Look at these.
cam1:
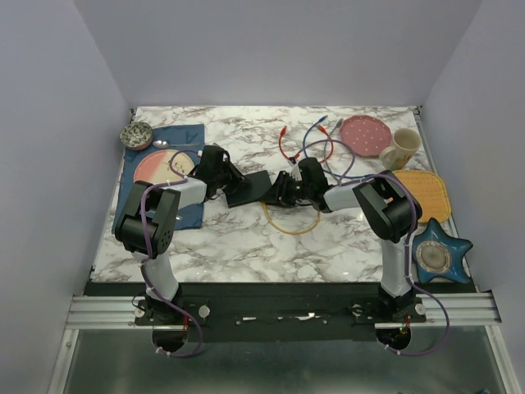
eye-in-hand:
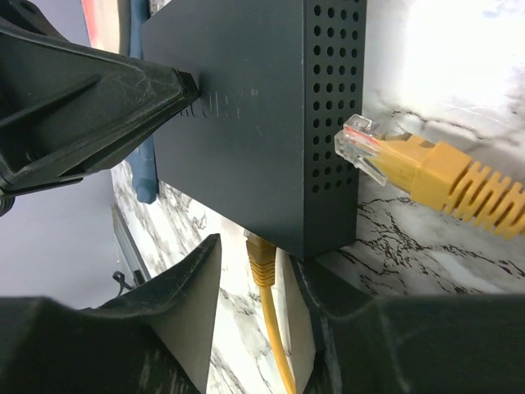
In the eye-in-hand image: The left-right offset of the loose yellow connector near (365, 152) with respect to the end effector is 1.2 in right.
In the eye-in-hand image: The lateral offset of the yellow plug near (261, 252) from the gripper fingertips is 0.2 in right.
